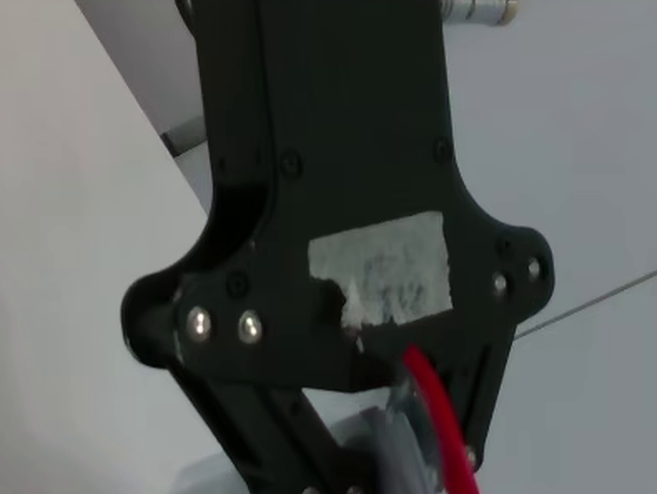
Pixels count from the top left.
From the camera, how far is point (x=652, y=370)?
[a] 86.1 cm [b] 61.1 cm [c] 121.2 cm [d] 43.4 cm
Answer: [b] 61.1 cm
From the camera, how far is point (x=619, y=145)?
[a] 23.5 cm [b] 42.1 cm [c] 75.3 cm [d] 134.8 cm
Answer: [c] 75.3 cm
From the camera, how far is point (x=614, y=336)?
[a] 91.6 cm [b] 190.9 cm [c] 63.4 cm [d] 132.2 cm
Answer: [c] 63.4 cm
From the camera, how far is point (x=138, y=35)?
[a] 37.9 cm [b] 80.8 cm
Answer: [b] 80.8 cm
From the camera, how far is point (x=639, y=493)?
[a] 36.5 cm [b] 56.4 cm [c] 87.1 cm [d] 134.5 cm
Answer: [b] 56.4 cm
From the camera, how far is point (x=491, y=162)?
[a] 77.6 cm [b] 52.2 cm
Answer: [a] 77.6 cm
